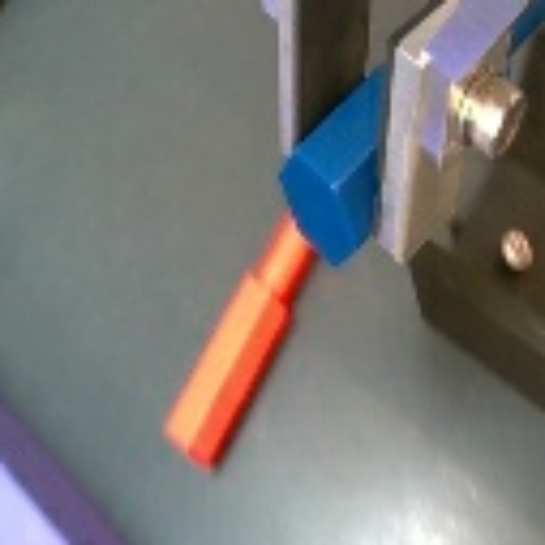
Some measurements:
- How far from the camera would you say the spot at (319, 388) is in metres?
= 0.262
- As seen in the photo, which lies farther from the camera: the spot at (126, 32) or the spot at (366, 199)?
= spot at (126, 32)
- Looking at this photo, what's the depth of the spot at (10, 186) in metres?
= 0.343
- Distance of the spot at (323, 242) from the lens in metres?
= 0.153
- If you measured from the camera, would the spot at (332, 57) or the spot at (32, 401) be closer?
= spot at (332, 57)
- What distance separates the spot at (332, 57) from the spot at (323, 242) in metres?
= 0.031
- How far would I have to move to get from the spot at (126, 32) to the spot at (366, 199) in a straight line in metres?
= 0.238
